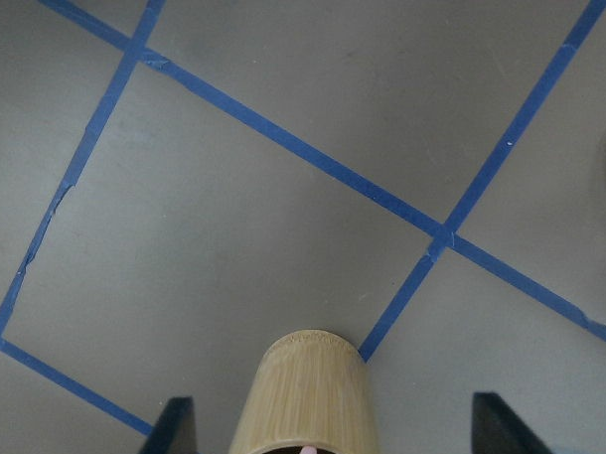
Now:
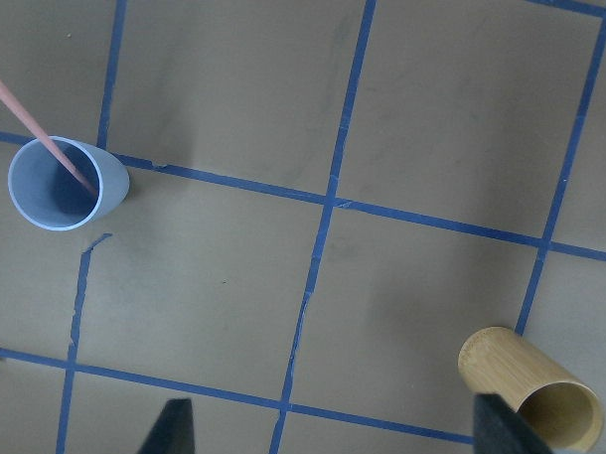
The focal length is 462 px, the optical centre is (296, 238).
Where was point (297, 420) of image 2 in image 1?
[9, 364]
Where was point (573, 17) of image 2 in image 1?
out of view
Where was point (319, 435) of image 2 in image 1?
[35, 397]
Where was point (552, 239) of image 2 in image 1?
[459, 232]
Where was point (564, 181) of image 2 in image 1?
[509, 145]
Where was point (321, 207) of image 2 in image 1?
[120, 54]
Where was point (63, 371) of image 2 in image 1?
out of view
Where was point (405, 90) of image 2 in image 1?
out of view
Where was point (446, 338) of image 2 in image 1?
[252, 324]
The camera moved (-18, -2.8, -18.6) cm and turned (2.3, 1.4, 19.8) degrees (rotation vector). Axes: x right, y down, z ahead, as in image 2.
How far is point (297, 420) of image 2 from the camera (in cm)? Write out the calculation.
In image 1: (9, 364)
Lens distortion: small
Without the rotation = (9, 364) rotated by (-2.3, -1.4, -19.8) degrees = (54, 481)
Parallax in x = 54 - 297 = -243 px
Pixels from centre = 54 - 296 = -242 px
Depth = (focal length * move right - pixels from centre * move ahead) / parallax = (462 * (-18) - (-242) * (-18.6)) / (-243) = (-8316 - 4501.2) / (-243) = -12817.2 / (-243) = 52.7 cm
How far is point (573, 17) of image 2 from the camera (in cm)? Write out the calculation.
In image 1: out of view, so can't triangulate
Depth ≈ 45.7 cm
